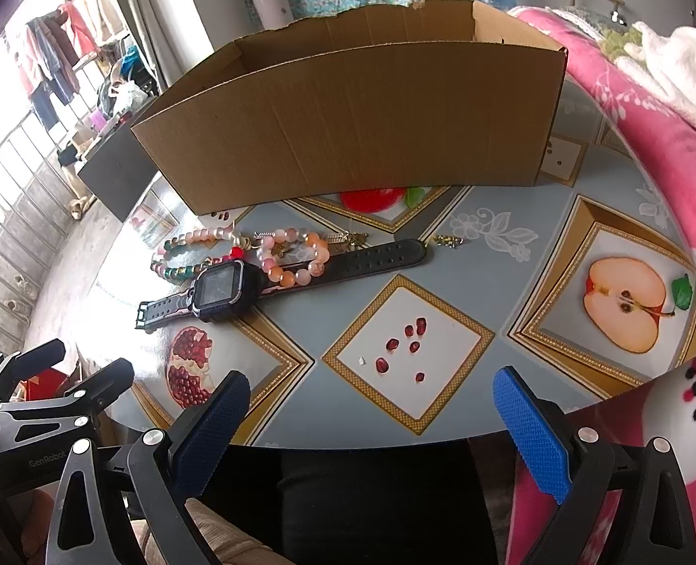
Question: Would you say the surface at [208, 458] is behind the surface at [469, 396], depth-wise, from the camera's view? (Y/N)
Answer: N

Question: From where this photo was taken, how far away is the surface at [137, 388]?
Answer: 7.0 inches

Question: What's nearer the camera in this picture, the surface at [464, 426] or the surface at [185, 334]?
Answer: the surface at [464, 426]

